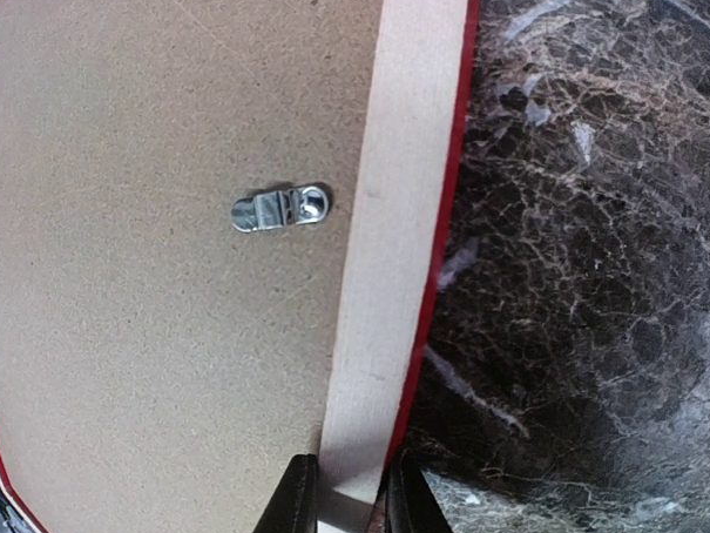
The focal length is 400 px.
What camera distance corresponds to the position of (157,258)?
105 millimetres

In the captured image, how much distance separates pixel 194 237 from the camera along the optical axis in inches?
3.90

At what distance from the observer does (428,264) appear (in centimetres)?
7.5

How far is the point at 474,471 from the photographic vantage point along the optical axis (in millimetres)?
94

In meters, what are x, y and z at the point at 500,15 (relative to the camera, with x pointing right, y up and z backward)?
(0.033, 0.057, -0.075)

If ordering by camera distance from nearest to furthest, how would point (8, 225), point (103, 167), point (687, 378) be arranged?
point (687, 378), point (103, 167), point (8, 225)

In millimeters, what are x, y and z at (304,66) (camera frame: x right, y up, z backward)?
(-11, 46, -84)

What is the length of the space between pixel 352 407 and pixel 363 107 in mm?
65

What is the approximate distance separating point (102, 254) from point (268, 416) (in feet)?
0.245

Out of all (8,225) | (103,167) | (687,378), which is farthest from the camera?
(8,225)

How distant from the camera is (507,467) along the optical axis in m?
0.091

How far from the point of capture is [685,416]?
7.2 cm

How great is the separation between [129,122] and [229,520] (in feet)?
0.444

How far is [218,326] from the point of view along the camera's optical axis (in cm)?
10.1

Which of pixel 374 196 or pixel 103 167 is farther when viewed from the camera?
pixel 103 167

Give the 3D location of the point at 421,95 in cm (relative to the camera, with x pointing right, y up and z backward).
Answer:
(1.3, 3.2, -7.1)

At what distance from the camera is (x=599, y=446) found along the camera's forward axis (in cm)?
8.2

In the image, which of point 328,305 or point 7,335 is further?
point 7,335

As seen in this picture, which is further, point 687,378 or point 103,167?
point 103,167

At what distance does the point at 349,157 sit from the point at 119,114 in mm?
77

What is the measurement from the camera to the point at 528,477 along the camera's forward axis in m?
0.089

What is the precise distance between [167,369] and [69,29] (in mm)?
133

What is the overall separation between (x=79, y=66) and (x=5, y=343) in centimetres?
15.9
